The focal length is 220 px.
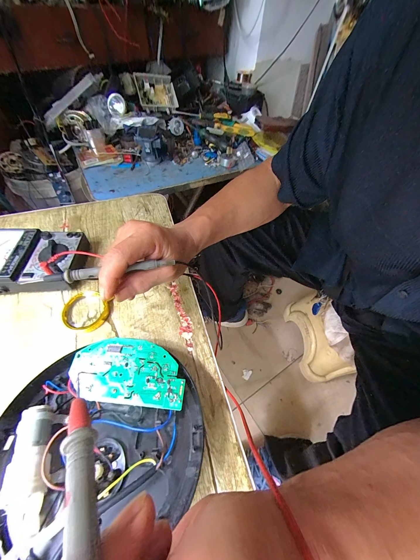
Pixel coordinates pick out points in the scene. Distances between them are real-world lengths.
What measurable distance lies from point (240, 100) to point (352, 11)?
1.676ft

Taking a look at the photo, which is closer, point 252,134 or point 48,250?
point 48,250

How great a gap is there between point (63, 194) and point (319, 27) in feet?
3.722

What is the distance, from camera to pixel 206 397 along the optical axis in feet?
0.955

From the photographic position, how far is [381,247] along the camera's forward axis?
0.926ft

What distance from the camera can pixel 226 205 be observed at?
345mm

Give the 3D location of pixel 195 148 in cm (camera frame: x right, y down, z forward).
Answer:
(-4.7, -41.5, 69.2)

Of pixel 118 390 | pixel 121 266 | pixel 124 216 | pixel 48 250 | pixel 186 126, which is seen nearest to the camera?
pixel 121 266

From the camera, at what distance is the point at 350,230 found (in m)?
0.338

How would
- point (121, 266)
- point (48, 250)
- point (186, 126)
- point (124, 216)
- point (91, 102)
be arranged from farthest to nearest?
point (186, 126), point (91, 102), point (124, 216), point (48, 250), point (121, 266)

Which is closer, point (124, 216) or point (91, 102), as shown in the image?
point (124, 216)

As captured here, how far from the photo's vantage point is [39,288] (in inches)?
14.19

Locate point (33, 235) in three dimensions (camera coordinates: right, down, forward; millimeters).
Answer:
(-312, -78, 385)

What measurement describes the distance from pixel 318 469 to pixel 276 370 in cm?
66.2

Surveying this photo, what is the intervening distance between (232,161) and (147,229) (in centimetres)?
52.7

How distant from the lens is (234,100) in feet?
2.600

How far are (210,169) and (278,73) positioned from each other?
0.569m

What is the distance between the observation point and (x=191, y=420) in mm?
254

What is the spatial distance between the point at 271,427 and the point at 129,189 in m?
0.788

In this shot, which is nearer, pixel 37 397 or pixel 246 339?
pixel 37 397

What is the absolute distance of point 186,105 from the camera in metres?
0.777

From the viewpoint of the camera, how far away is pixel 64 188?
2.471 feet

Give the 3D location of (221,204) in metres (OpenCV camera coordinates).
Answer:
(0.019, -0.119, 0.345)
